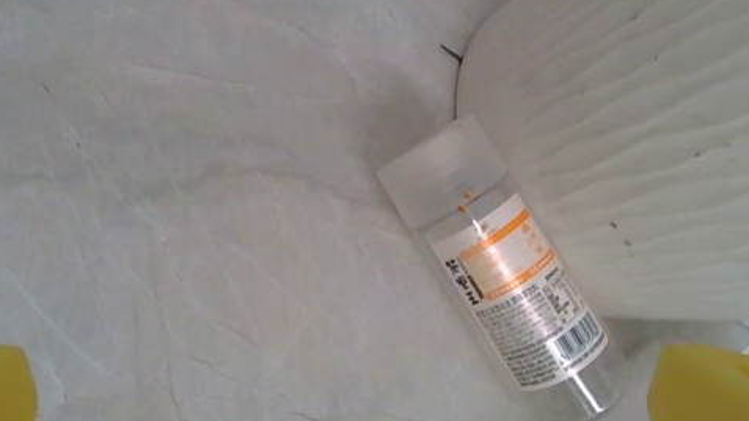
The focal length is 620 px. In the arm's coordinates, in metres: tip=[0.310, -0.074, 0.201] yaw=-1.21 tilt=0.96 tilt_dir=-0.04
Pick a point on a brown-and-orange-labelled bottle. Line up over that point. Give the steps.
Brown-and-orange-labelled bottle: at (490, 245)
Spot straight below the gripper: (113, 394)
Gap right in the picture: about 0.148 m
Gap up in the picture: about 0.063 m
Picture right, in the arm's axes = (cos(yaw), sin(yaw)) = (cos(-1.21), sin(-1.21)) = (0.353, -0.936)
Picture up, in the arm's axes = (-sin(yaw), cos(yaw)) = (0.936, 0.353)
Move = gap right * picture right + gap up * picture up = 0.148 * (0.353, -0.936) + 0.063 * (0.936, 0.353) = (0.111, -0.116) m
Goal = tip + move = (0.310, -0.074) + (0.111, -0.116) = (0.421, -0.190) m
Length of the move = sqrt(0.111^2 + (-0.116)^2) = 0.161 m
Already lined up (within 0.02 m)? 0.161 >= 0.02, so no
